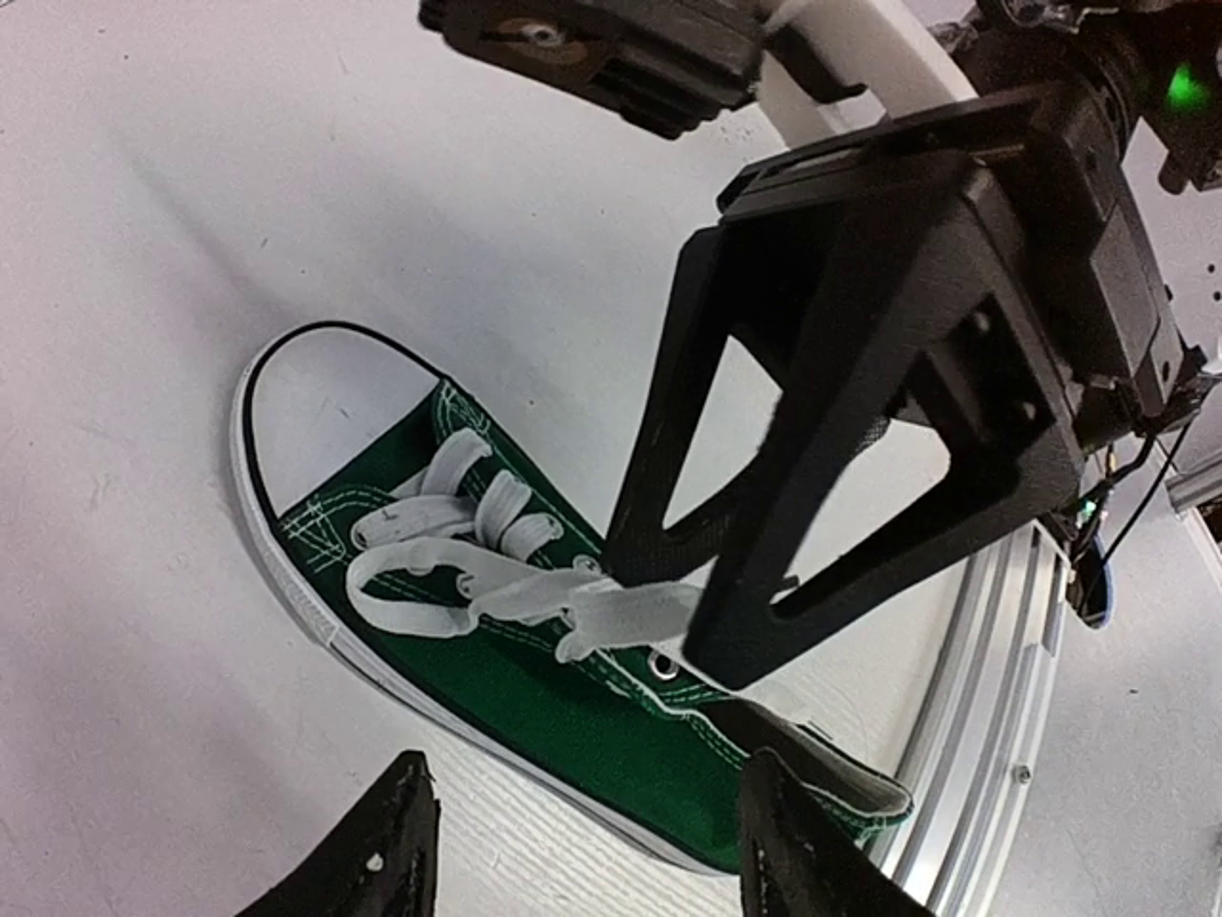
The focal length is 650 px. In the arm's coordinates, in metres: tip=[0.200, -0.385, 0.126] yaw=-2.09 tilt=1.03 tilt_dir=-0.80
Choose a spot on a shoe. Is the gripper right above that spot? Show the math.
Shoe: at (413, 539)
Going straight down, the gripper lands at: (446, 775)
Gap right in the image ≈ -0.024 m
Gap up in the image ≈ 0.061 m
Image right, in the arm's axes = (cos(yaw), sin(yaw)) = (cos(-2.09), sin(-2.09)) = (-0.496, -0.868)
Image up, in the arm's axes = (-sin(yaw), cos(yaw)) = (0.868, -0.496)
Move = gap right × image right + gap up × image up = -0.024 × (-0.496, -0.868) + 0.061 × (0.868, -0.496) = (0.065, -0.009) m
Goal = tip + move = (0.200, -0.385) + (0.065, -0.009) = (0.265, -0.394) m
Length of the move = √(0.065² + (-0.009)²) = 0.066 m
Lined up (within 0.02 m)? 0.066 ≥ 0.02, so no
